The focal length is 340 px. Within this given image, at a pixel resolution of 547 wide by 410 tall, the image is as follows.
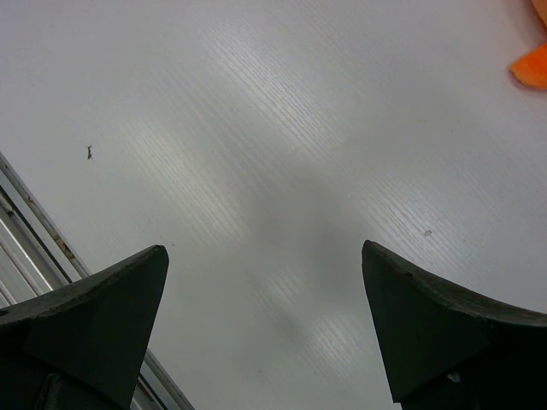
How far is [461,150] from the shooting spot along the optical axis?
23.9 centimetres

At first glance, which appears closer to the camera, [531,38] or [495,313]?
[495,313]

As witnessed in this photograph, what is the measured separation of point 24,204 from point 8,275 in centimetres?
7.0

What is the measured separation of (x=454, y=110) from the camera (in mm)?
240

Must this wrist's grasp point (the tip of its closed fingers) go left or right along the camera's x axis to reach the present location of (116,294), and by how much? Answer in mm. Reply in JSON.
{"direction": "left", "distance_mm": 43}

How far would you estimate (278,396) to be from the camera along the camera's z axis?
0.27 m

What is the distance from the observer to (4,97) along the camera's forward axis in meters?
0.32

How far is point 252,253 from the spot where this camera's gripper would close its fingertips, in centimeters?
12.2

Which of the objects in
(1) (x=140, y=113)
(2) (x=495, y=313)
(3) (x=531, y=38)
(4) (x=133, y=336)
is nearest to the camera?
(2) (x=495, y=313)

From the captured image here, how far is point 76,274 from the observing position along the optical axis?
303 millimetres

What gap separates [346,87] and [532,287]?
193 mm

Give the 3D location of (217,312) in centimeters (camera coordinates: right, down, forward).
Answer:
(-4.7, 8.6, 27.6)

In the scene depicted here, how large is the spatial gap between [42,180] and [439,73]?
1.143 ft

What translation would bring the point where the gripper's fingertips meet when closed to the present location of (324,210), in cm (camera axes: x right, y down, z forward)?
(4.3, -1.7, 10.9)

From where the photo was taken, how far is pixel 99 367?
92 mm

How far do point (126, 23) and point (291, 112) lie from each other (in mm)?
169

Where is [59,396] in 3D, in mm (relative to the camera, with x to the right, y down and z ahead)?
(-49, 43, 76)

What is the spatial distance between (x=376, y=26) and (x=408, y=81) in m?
0.05

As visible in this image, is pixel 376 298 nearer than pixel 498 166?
Yes

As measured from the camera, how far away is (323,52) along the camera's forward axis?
0.26 meters

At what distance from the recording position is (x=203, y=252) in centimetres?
27.8

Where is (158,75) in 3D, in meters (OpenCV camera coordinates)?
(-0.099, -0.112, 0.285)

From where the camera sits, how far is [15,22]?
0.31m

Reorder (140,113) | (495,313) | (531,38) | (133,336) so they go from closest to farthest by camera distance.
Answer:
(495,313), (133,336), (531,38), (140,113)

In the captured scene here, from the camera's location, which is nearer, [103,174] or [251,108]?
[251,108]

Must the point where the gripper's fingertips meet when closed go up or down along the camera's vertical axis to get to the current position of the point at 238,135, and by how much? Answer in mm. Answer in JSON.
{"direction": "up", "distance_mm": 77}

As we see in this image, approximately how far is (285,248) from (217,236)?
0.187 ft
